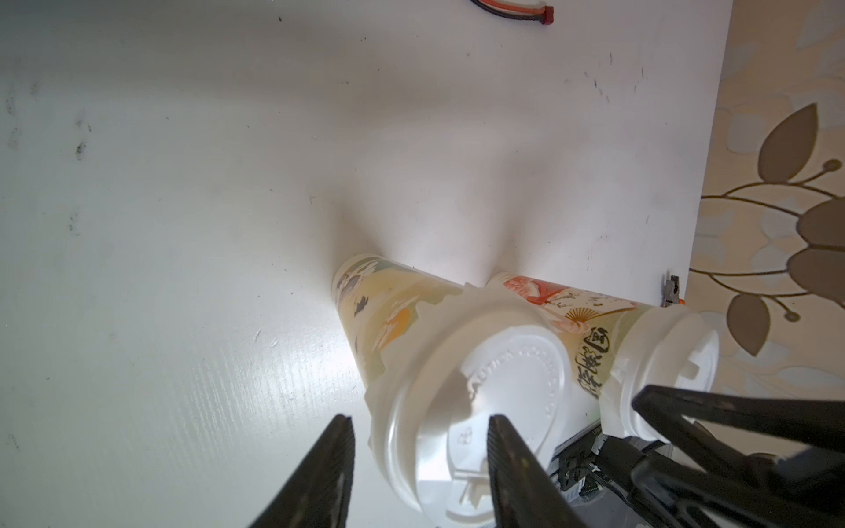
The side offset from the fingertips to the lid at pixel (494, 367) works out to 2.7 cm right.
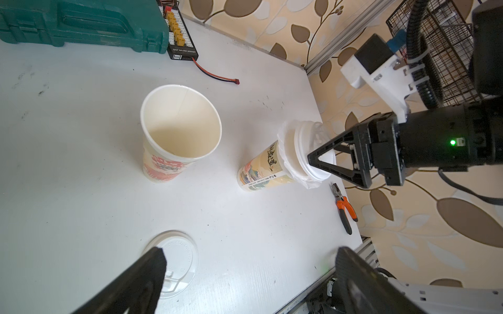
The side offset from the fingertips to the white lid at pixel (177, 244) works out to 12.0 cm left.
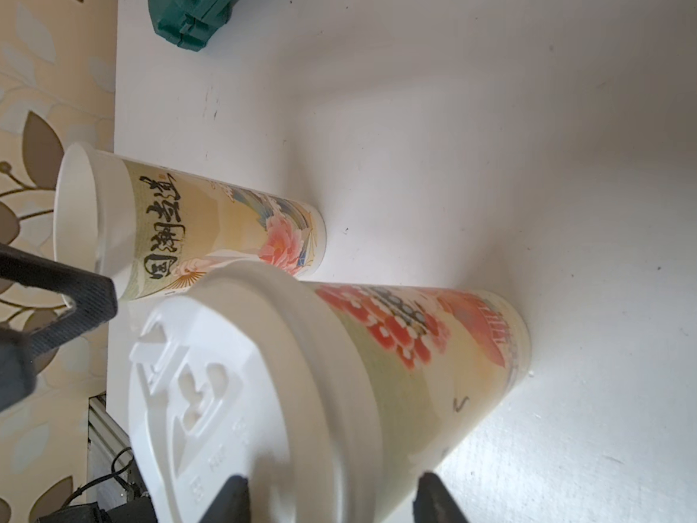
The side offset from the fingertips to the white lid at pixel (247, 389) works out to 1.9 cm left.
